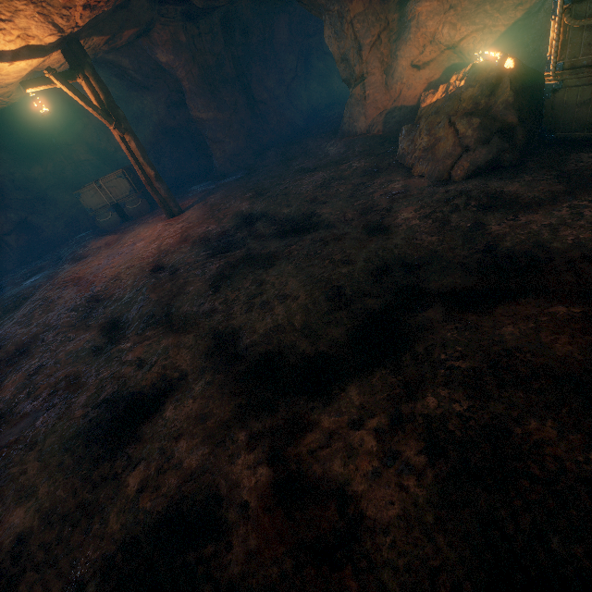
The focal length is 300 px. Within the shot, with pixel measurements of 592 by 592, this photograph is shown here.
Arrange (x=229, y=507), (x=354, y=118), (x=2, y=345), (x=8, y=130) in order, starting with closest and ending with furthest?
(x=229, y=507), (x=2, y=345), (x=354, y=118), (x=8, y=130)

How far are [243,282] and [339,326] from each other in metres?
2.07

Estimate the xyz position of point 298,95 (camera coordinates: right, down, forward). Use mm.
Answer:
(123, -10666, 15766)

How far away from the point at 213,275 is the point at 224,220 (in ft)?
9.74

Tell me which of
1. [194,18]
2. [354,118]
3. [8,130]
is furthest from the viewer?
[8,130]

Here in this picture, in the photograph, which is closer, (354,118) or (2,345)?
(2,345)

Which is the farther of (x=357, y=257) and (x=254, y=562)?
(x=357, y=257)

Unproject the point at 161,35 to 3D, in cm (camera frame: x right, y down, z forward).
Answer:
(-441, -854, 970)

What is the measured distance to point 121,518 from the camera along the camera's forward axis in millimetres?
2309

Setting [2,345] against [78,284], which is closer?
[2,345]

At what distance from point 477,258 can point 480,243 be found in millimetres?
251

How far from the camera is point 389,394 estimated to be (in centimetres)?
224

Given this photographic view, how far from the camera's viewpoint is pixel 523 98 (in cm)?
469

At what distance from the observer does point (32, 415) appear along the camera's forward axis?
3830mm

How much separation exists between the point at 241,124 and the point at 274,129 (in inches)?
74.5

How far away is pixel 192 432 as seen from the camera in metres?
2.71

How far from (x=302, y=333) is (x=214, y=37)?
41.2 ft

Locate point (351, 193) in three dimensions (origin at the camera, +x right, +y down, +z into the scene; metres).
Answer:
(1.12, -2.05, 5.93)

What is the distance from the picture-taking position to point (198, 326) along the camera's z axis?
4.07m

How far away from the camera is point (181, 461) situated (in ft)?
8.25

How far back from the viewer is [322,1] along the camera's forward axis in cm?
766

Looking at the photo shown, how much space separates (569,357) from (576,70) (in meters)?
4.28

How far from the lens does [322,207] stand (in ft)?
19.2
